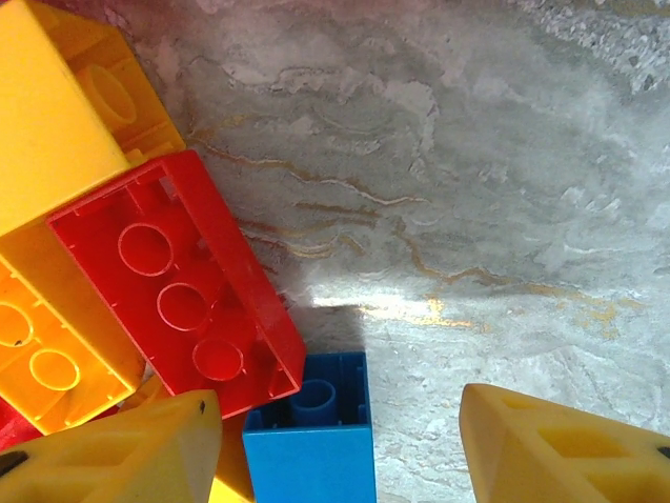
### What depth does the camera see the upturned blue brick near 309,450 at?
98 millimeters.

### What depth does the camera see the red brick near 174,279 at?
95 millimeters.

### What depth does the camera see the spot at pixel 269,461 at?
100 millimeters.

### What depth does the camera see the spot at pixel 245,489 at?
109 millimeters.

### What depth does the camera see the spot at pixel 317,216 at?
112 millimeters.

### What depth does the camera see the spot at pixel 84,388 at?
108 millimeters.

